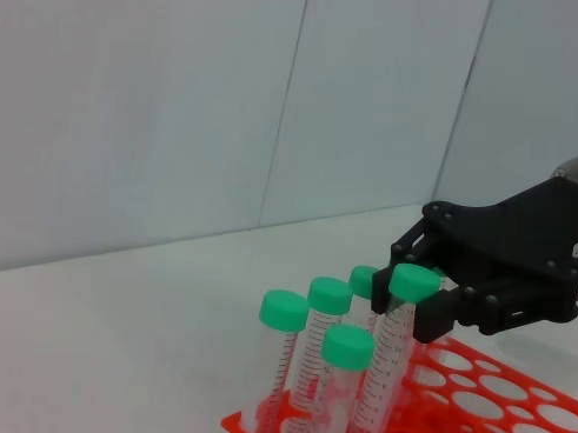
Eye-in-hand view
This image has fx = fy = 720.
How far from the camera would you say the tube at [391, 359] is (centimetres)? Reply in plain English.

The picture puts the tube at [391, 359] at a depth of 31.7 centimetres.

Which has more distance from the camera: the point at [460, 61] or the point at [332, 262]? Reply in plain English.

From the camera's viewpoint, the farther of the point at [332, 262] and the point at [460, 61] is the point at [460, 61].

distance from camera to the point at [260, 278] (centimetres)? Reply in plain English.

Relative to the camera, the point at [260, 278] sits at a depth of 63.4 centimetres.

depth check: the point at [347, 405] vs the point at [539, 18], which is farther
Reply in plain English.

Between the point at [347, 405] and the point at [539, 18], the greater distance from the camera belongs to the point at [539, 18].

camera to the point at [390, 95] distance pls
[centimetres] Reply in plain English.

The camera is separated from the point at [390, 95] by 84.0 centimetres.

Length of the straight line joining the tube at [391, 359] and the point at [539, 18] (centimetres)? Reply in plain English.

The real-world distance between the tube at [391, 359] and the point at [539, 18] is approximately 71.4 centimetres.

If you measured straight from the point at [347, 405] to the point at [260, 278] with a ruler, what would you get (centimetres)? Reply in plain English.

The 3D distance between the point at [347, 405] and the point at [260, 278] comes to 34.8 centimetres.

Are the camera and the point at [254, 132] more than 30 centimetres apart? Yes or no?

Yes.

